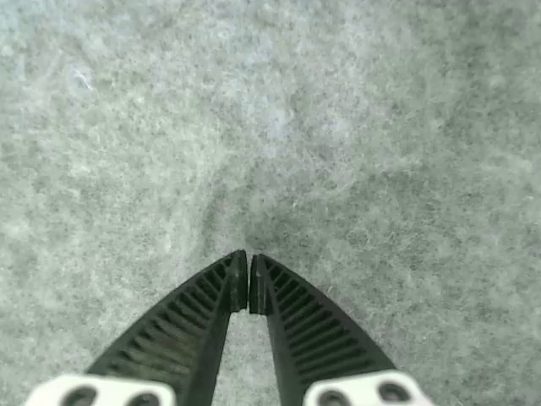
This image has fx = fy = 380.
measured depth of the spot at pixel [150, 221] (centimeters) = 13.1
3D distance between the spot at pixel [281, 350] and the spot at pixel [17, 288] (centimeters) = 10.0
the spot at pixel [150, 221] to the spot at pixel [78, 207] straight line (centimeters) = 2.4
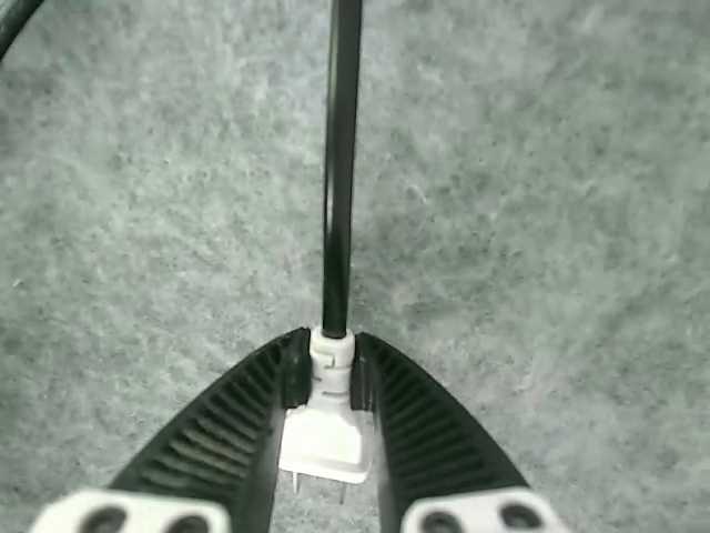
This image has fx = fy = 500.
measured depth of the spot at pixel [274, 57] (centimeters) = 12.1
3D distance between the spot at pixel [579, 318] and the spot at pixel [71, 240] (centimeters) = 14.0
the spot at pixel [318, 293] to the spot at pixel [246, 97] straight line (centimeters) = 5.4
